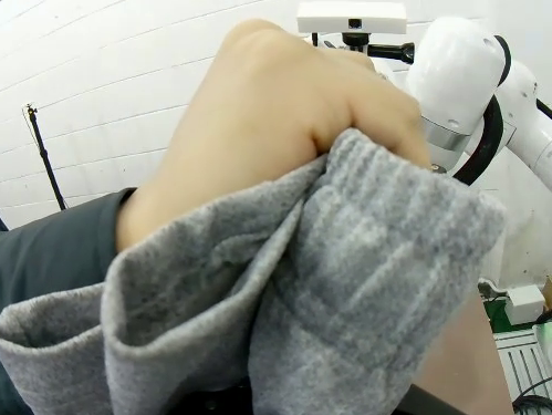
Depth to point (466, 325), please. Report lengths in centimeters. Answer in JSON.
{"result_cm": 69.2}
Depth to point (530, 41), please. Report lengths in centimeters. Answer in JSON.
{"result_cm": 132.8}
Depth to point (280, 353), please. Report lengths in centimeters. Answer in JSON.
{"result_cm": 8.9}
